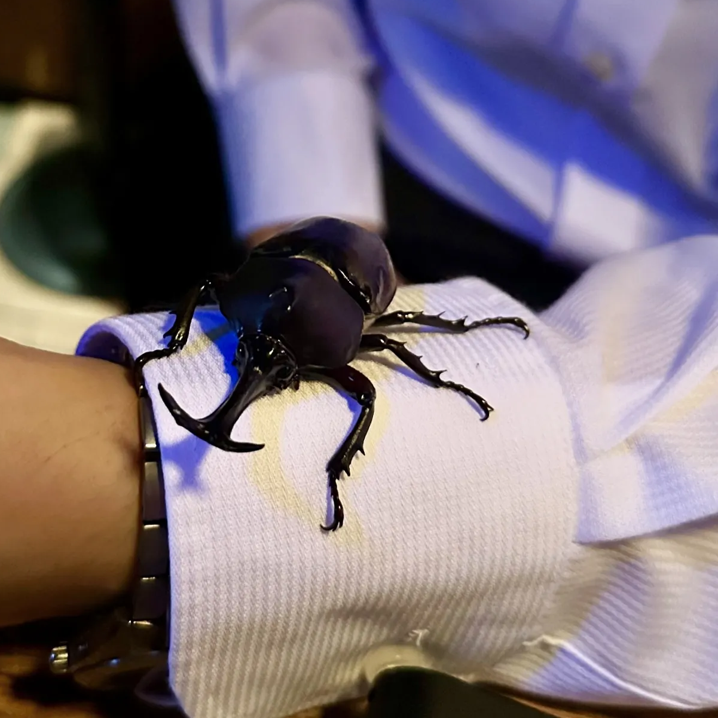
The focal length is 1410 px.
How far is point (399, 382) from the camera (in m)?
0.270
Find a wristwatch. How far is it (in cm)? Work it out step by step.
Location: (146, 605)
Edge pixels: (120, 686), (126, 353)
Apparent size = sqrt((126 - 120)^2 + (686 - 353)^2) = 333 px
Actual size ≈ 5.8 cm
Distance = focal length * actual size / apparent size = 1410 * 5.8 / 333 = 24.6 cm
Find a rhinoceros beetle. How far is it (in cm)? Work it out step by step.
Location: (309, 330)
Edge pixels: (138, 369), (519, 318)
Apparent size = sqrt((519 - 138)^2 + (369 - 318)^2) = 384 px
Actual size ≈ 7.8 cm
Distance = focal length * actual size / apparent size = 1410 * 7.8 / 384 = 28.6 cm
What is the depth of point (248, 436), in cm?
25.4
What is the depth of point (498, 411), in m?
0.265
